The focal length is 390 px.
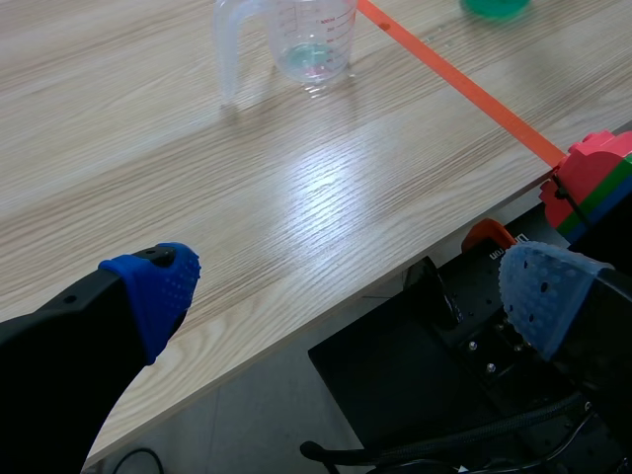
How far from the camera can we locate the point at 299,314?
0.257 m

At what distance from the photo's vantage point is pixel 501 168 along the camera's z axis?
1.018 ft

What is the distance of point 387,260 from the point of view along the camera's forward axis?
275 millimetres

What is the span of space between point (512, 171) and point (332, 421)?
75.1cm

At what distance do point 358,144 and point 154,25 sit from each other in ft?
0.917

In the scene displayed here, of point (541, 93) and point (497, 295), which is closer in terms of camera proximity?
point (541, 93)

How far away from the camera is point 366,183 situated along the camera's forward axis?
30.7 cm

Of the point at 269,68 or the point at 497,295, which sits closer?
the point at 269,68

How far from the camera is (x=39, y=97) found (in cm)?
36.8

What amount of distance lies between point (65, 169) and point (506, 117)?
379 mm

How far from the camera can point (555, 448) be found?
0.389m

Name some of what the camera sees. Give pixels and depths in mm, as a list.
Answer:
- cup (297, 40): 327 mm

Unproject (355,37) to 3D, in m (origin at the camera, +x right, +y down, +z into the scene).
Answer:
(0.037, -0.215, 0.397)

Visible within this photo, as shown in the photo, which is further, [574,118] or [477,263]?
[477,263]

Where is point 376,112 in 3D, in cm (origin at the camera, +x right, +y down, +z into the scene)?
(5.1, -11.8, 34.4)

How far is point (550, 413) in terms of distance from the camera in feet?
1.263

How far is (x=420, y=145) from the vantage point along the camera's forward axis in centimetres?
32.4

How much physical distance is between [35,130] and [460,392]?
50.6 cm
